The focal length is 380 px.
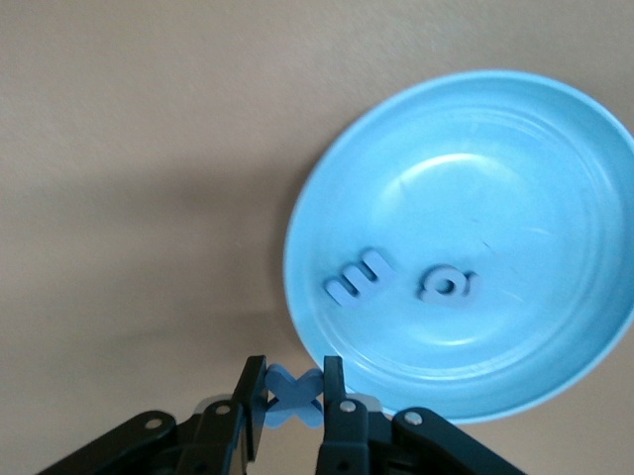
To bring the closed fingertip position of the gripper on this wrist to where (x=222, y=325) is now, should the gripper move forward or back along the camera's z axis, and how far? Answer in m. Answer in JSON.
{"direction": "forward", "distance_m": 0.072}

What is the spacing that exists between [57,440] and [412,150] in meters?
0.296

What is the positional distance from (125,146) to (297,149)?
0.303ft

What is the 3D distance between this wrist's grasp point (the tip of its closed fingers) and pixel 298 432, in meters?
0.121

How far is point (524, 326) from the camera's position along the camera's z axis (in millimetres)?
236

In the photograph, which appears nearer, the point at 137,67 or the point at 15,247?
the point at 137,67

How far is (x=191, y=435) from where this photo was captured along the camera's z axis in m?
0.112

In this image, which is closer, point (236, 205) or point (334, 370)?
point (334, 370)

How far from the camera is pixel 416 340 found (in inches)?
9.33

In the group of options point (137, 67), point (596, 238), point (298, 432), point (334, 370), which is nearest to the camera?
point (334, 370)

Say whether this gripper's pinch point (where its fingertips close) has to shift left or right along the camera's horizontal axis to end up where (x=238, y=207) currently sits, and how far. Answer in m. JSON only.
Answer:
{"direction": "left", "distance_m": 0.035}

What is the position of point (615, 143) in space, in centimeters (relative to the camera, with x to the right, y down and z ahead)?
(14.7, -4.7, 18.8)

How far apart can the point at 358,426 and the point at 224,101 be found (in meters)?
0.166

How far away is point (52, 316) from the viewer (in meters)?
0.230

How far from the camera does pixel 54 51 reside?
7.48 inches

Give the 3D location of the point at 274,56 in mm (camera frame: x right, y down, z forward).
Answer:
(-22, -93, 194)

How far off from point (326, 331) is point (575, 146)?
16.7cm

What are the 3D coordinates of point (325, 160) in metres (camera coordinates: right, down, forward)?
(0.003, -0.037, 0.183)

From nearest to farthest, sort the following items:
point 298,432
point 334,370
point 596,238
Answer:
1. point 334,370
2. point 596,238
3. point 298,432

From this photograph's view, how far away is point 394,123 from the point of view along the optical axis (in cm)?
19.2

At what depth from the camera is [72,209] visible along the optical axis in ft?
0.697

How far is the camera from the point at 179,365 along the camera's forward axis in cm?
24.3

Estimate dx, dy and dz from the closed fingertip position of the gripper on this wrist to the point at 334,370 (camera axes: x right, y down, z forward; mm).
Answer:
(17, -10, -19)

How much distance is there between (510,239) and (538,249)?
1.8 cm

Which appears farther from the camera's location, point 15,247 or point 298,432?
point 298,432

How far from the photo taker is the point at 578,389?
25.6 centimetres

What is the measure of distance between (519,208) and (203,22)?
0.195 m
